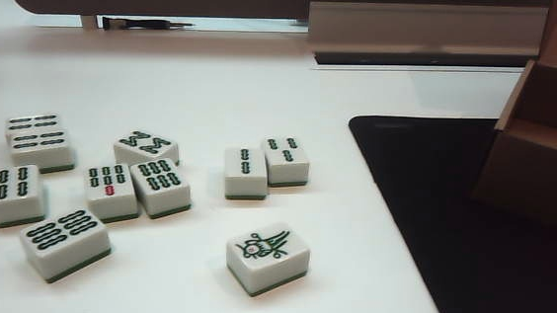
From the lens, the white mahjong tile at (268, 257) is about 27 cm away.
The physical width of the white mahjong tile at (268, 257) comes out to 5 cm.
